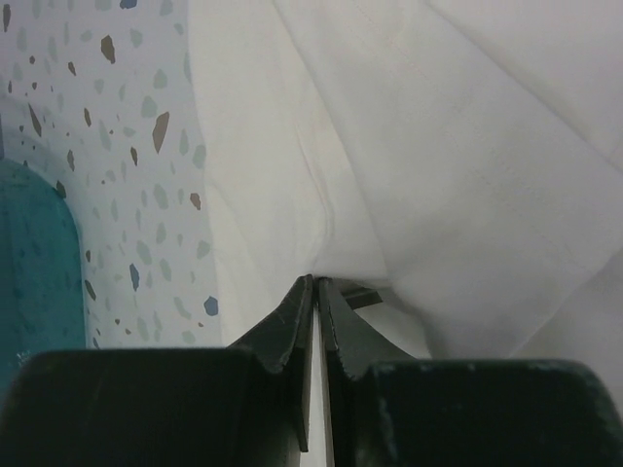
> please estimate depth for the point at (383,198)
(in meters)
0.139 meters.
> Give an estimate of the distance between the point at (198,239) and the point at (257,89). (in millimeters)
101 millimeters.
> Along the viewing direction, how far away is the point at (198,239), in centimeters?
23.2 centimeters.
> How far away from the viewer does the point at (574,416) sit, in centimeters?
3.0 centimeters.
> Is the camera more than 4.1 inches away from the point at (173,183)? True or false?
True.
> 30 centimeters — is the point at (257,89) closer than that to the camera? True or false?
True.
